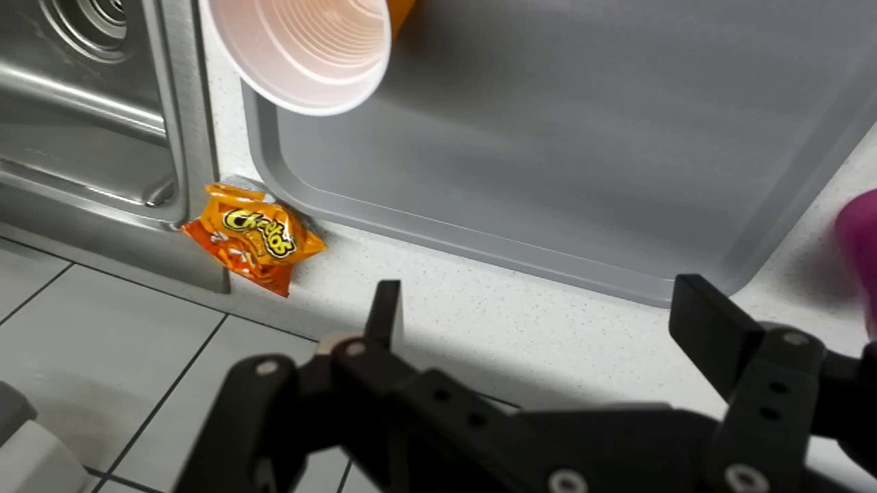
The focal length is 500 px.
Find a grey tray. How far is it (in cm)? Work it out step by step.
Pixel: (598, 142)
Opposite edges: (252, 152), (849, 152)
Apparent size = 849 − 252 = 597 px
True size ≈ 43.1 cm
Depth = focal length × true size ÷ apparent size = 500 × 43.1 ÷ 597 = 36.1 cm
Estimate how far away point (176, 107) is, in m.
0.432
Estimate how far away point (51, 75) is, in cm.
55.9
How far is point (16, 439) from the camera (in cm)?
39.7
